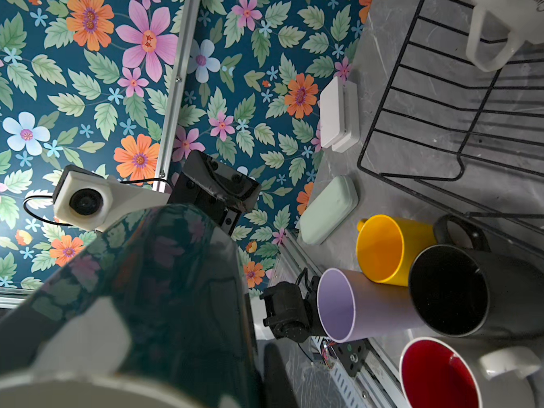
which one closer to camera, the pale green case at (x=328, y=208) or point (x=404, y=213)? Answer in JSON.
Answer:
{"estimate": "point (x=404, y=213)"}
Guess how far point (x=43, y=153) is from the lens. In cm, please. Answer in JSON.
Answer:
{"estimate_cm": 58}
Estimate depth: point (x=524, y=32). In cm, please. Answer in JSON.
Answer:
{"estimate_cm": 28}
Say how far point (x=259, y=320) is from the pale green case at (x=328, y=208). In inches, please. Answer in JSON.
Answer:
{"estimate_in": 10}
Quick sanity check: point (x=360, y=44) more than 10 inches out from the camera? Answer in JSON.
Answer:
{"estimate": true}
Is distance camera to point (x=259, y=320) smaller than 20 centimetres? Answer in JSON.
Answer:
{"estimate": false}
